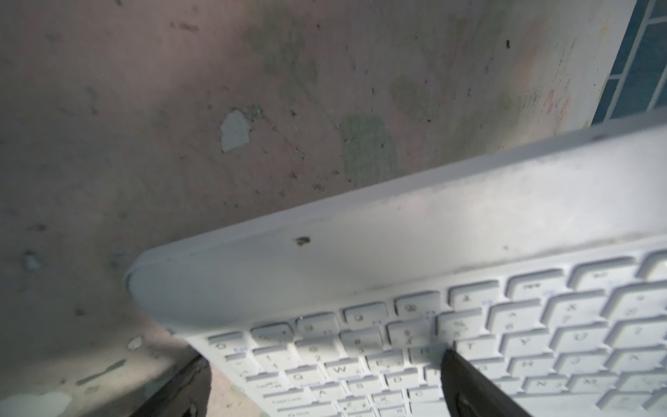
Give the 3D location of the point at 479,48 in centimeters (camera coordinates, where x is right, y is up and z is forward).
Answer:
(8.6, 9.1, 13.0)

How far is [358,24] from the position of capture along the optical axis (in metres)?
0.085

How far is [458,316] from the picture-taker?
75 millimetres

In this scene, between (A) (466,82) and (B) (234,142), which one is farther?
(A) (466,82)

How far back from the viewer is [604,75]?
0.301 m

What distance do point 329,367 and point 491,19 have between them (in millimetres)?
185

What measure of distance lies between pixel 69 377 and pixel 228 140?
8.0 centimetres

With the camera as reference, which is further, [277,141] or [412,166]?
[412,166]

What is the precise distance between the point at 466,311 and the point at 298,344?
0.057 meters

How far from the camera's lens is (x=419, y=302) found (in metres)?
0.072

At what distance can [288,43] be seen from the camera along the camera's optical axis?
0.073 m

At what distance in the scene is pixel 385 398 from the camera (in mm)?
108

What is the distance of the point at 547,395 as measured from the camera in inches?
4.10

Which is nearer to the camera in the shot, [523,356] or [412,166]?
[523,356]

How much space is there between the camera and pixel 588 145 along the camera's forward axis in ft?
0.163

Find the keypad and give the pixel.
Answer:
(397, 260)

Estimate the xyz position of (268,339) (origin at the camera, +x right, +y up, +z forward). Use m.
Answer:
(-0.020, -0.038, 0.082)

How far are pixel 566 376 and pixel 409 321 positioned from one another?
0.262 feet
